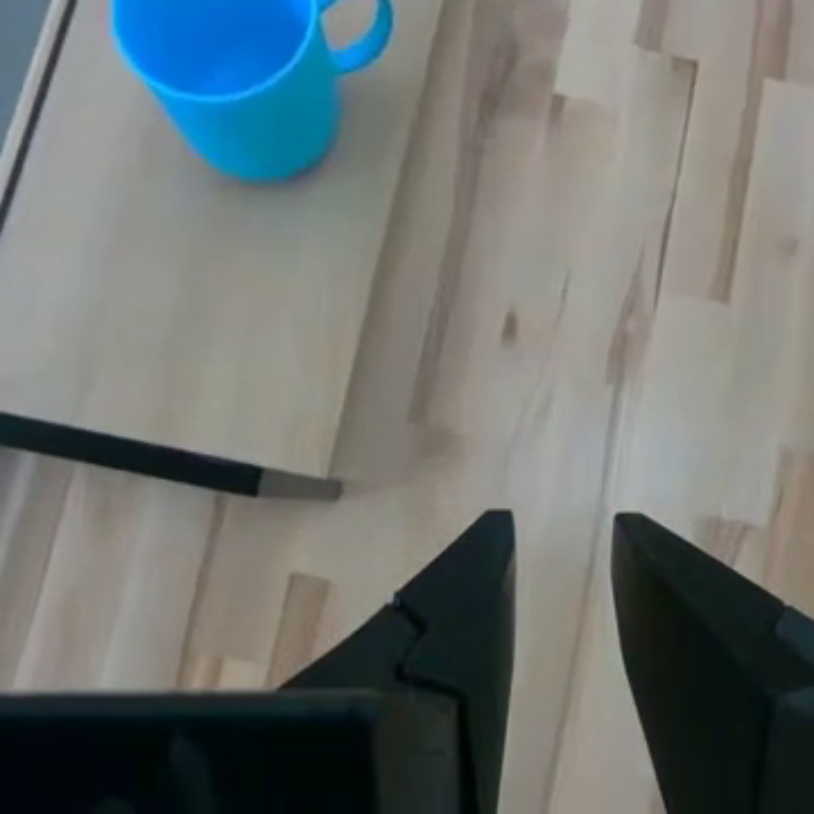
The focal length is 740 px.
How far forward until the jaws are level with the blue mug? Something like 12.3 inches.
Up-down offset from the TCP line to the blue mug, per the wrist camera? Moving 3.8 inches up aligns it.
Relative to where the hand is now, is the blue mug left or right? Confirmed: left.
